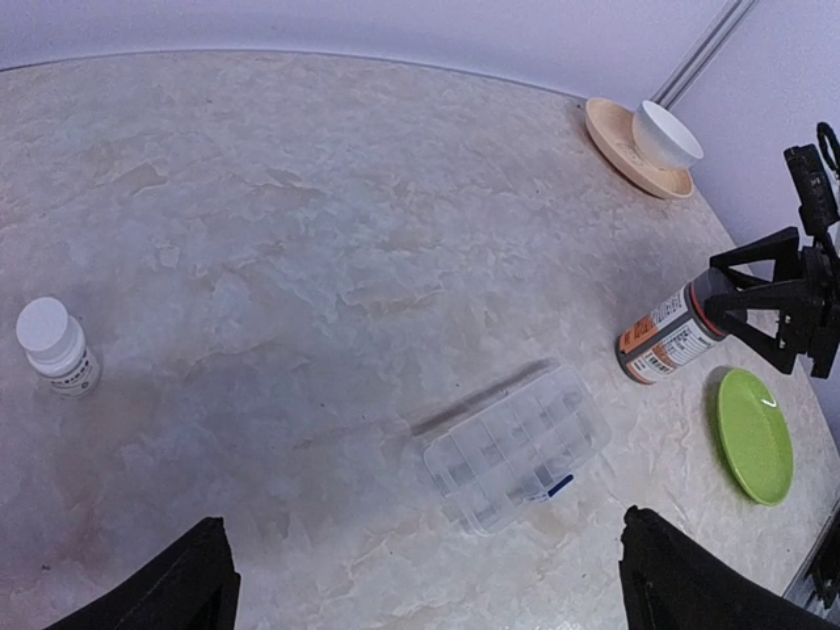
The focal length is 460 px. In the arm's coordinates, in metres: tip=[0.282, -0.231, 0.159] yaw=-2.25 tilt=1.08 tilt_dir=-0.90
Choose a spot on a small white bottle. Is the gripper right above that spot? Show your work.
Small white bottle: pixel (50, 335)
Going straight down, the gripper lands at: (317, 567)
Gap right in the picture ≈ -0.144 m
Gap up in the picture ≈ 0.077 m
Picture right, in the arm's axes = (cos(yaw), sin(yaw)) = (cos(-2.25), sin(-2.25)) = (-0.628, -0.778)
Picture up, in the arm's axes = (-sin(yaw), cos(yaw)) = (0.778, -0.628)
Move = gap right × picture right + gap up × picture up = -0.144 × (-0.628, -0.778) + 0.077 × (0.778, -0.628) = (0.150, 0.064) m
Target = tip + move = (0.282, -0.231) + (0.150, 0.064) = (0.432, -0.167) m
Length of the move = √(0.150² + 0.064²) = 0.163 m
Lined up (within 0.02 m)? 0.163 ≥ 0.02, so no
